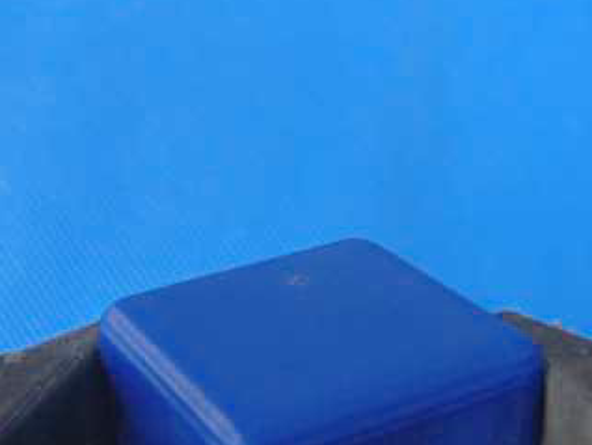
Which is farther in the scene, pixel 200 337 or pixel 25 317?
pixel 25 317

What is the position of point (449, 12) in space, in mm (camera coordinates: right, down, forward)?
(32, -44, 255)

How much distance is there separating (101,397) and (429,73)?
13.5cm

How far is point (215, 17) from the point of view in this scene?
0.822 ft

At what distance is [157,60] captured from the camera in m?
0.247

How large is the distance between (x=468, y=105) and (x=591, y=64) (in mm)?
28

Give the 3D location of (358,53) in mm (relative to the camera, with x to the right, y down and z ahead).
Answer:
(13, -35, 251)

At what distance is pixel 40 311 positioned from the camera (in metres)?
0.231

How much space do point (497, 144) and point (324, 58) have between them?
39 millimetres

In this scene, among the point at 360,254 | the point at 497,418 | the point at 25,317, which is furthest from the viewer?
the point at 25,317

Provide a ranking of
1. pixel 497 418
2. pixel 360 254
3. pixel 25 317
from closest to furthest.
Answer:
pixel 497 418
pixel 360 254
pixel 25 317

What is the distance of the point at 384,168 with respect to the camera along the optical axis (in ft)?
0.800

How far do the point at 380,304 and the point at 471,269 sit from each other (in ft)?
0.351

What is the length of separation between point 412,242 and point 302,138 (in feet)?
0.100

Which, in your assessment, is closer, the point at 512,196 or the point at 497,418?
the point at 497,418

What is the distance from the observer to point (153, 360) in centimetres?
12.5

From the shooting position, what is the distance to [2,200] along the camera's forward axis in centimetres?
23.6

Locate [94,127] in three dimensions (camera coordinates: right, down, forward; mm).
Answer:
(-40, -19, 242)

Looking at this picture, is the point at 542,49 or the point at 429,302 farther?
the point at 542,49

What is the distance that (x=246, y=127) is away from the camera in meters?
0.244

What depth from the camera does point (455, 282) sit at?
23.9 cm

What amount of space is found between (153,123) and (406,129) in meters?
0.051

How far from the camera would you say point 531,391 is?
0.403ft
